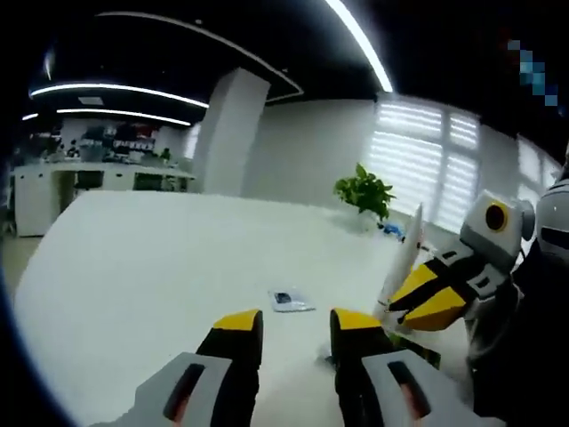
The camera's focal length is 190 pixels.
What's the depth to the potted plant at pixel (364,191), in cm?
Roughly 99.1 cm from the viewpoint.
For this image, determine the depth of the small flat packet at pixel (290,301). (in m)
Looks like 0.267 m.
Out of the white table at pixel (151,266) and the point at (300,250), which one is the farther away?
That would be the point at (300,250).
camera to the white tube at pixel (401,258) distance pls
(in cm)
22.8 cm from the camera.
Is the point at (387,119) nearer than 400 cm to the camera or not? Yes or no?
Yes.
